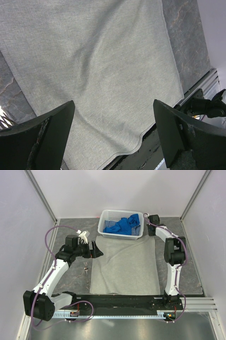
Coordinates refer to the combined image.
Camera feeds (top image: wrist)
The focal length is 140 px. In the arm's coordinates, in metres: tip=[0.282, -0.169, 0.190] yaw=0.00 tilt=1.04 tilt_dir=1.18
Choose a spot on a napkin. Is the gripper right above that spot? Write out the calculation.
Napkin: pixel (99, 70)
Where the gripper would land: (70, 97)
Offset right in the image ~ 0.072 m
Offset up in the image ~ 0.063 m
Image right, in the arm's axes = (cos(yaw), sin(yaw)) = (cos(0.00), sin(0.00)) = (1.000, 0.000)
Image up, in the arm's axes = (-sin(yaw), cos(yaw)) = (0.000, 1.000)
Move = offset right * image right + offset up * image up = 0.072 * (1.000, 0.000) + 0.063 * (0.000, 1.000) = (0.072, 0.063) m
Goal = tip + move = (0.282, -0.169) + (0.072, 0.063) = (0.354, -0.106) m
Distance to move = sqrt(0.072**2 + 0.063**2) = 0.096 m
Lined up (within 0.02 m)? 0.096 >= 0.02, so no
